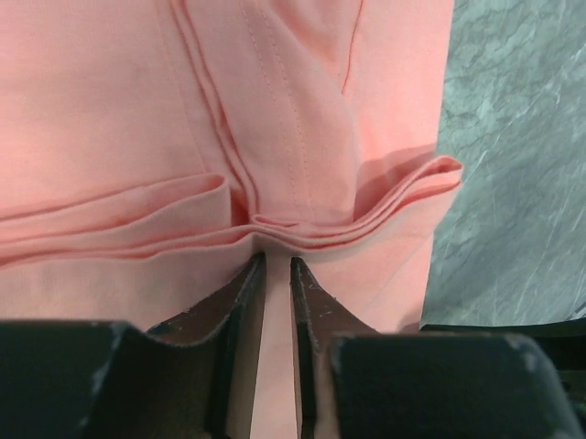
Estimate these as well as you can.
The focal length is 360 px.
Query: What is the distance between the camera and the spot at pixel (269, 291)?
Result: 16.0 cm
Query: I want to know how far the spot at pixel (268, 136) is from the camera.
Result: 13.5 cm
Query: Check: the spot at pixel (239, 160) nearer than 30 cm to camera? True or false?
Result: True
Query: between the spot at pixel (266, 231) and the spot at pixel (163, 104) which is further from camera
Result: The spot at pixel (266, 231)
